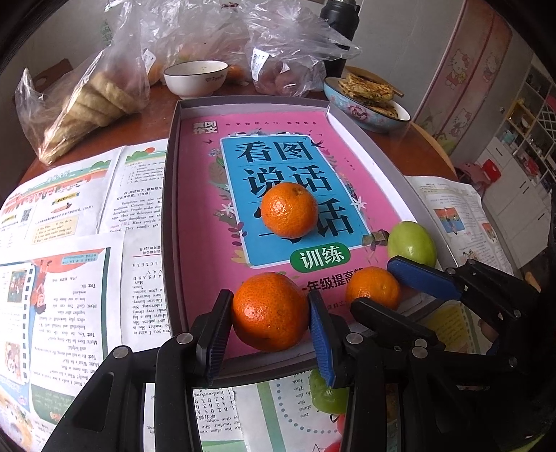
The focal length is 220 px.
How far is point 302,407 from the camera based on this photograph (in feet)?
0.355

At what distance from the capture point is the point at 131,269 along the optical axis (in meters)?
0.144

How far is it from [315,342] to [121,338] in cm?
13.0

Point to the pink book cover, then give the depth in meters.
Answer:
(204, 208), 0.176 meters

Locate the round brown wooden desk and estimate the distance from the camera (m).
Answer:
(413,144), 0.389 m

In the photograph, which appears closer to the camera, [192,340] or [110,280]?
[192,340]

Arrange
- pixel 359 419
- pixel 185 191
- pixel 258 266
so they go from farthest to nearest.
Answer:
pixel 185 191 > pixel 258 266 > pixel 359 419

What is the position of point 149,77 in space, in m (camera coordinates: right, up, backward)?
(-0.253, 0.306, -0.316)

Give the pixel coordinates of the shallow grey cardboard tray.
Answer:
(172,208)

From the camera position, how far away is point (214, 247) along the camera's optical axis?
0.157 meters

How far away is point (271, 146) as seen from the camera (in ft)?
0.806

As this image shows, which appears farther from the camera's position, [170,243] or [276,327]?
[170,243]

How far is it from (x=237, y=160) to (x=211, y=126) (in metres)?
0.080

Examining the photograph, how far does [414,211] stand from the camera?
0.653 feet

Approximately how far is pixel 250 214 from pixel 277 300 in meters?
0.095

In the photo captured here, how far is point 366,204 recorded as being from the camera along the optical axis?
0.214m

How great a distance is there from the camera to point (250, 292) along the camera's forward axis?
10.2 cm

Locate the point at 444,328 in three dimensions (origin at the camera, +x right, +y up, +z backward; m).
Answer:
(0.166, -0.097, -0.156)

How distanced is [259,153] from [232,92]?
0.218 metres

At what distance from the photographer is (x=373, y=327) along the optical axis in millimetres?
108
